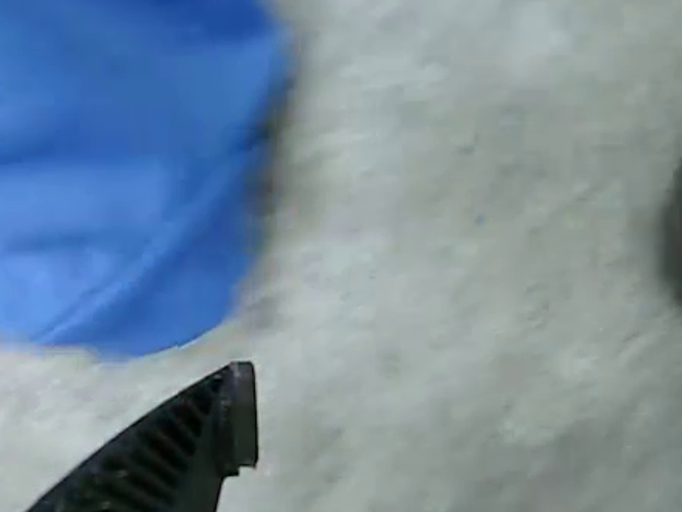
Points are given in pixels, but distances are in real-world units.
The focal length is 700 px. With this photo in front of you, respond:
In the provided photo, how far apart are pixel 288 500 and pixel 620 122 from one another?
0.133 meters

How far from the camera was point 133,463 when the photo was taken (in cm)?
9.5

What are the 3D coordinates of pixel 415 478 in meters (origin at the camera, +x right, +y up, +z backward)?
(0.021, -0.063, -0.201)

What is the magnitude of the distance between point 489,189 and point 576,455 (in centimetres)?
8.1

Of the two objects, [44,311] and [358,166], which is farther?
[358,166]

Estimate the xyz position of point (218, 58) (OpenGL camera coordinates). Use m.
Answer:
(-0.025, 0.041, -0.145)

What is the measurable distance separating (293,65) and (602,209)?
0.088 metres

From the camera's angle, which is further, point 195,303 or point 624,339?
point 624,339

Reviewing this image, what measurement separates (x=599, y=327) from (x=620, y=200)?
0.035 m

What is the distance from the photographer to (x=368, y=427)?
195mm

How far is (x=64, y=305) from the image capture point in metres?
0.133

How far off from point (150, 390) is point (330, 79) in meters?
0.095

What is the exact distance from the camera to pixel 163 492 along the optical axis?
3.62 inches

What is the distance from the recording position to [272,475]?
0.640ft

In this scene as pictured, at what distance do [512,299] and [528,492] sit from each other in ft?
0.192

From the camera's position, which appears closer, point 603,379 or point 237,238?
point 237,238

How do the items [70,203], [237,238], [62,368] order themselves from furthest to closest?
[62,368] > [237,238] > [70,203]

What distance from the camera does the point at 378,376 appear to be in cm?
19.2

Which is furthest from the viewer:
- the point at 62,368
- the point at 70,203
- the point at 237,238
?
the point at 62,368

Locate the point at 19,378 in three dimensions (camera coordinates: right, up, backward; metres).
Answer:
(-0.087, -0.033, -0.184)

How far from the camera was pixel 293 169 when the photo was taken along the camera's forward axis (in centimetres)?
17.6

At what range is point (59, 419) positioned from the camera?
0.189m

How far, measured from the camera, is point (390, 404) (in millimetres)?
195
